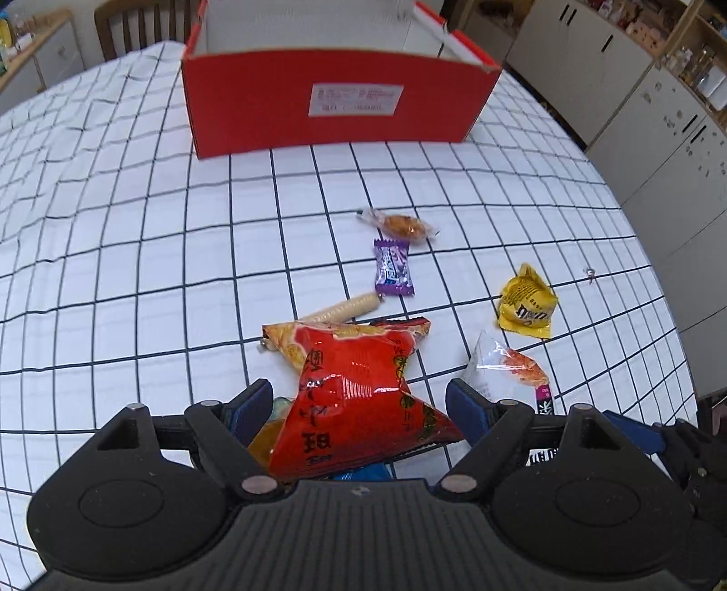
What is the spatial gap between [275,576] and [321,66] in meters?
0.277

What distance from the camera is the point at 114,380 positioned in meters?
0.178

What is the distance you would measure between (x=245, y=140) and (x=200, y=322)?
0.164 metres

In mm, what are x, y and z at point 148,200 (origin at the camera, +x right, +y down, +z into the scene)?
(-177, -86, 237)

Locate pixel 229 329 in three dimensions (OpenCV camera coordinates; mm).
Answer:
(-84, 17, 210)

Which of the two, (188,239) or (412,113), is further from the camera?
(412,113)

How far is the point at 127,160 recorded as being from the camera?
0.822ft

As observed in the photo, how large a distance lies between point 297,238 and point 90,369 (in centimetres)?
18.2

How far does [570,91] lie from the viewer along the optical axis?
152.2cm

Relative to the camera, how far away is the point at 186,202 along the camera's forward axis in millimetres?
243

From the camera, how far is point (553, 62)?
153.0 centimetres

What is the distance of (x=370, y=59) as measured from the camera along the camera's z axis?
21.2 centimetres

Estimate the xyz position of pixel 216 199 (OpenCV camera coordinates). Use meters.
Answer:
(-0.115, -0.084, 0.249)

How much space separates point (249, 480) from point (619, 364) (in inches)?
13.57

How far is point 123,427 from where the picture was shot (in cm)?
7.5

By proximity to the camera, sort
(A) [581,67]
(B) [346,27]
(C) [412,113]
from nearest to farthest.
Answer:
1. (C) [412,113]
2. (B) [346,27]
3. (A) [581,67]

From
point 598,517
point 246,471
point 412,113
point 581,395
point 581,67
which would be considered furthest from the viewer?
point 581,67

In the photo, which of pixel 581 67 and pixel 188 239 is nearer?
pixel 188 239

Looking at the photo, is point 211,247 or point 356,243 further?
point 356,243

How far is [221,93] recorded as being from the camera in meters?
0.206

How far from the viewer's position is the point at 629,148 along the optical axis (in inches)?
50.69

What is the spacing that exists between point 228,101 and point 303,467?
0.254 m

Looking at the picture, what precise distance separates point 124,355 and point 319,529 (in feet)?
0.670
